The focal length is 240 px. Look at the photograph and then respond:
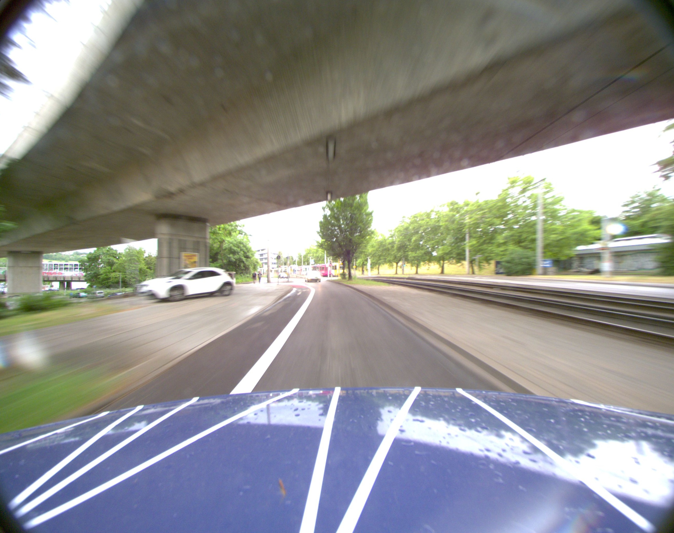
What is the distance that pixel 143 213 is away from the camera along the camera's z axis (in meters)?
18.8

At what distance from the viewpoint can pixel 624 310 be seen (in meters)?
8.13

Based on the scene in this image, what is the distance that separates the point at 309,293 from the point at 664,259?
128 ft

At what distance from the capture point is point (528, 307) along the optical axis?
9.41 m

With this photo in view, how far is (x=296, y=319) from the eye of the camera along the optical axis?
777 cm

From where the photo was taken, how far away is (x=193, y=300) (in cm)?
1191

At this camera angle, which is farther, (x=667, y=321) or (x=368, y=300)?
(x=368, y=300)

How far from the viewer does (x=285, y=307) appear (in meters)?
10.2

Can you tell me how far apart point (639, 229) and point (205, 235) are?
199 ft

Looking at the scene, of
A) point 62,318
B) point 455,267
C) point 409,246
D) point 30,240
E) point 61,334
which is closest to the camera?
point 61,334

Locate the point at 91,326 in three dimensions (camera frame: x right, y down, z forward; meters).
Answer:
(-7.00, 1.62, 6.71)

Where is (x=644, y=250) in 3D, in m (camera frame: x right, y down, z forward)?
(39.35, -2.43, 30.45)

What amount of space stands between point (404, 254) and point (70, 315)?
56.3m

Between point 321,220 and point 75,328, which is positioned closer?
point 75,328

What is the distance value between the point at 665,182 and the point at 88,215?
48.8m

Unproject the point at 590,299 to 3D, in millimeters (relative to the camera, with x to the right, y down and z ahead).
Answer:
(11413, 1365, 10693)

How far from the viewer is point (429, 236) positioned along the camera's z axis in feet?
168

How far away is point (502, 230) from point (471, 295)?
30.8 m

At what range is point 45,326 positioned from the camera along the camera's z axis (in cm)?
722

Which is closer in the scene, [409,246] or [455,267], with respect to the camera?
[409,246]

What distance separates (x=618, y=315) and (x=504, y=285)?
11.3 meters

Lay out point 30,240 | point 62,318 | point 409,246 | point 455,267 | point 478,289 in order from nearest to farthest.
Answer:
point 62,318
point 478,289
point 30,240
point 409,246
point 455,267

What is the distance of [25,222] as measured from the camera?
27700 millimetres
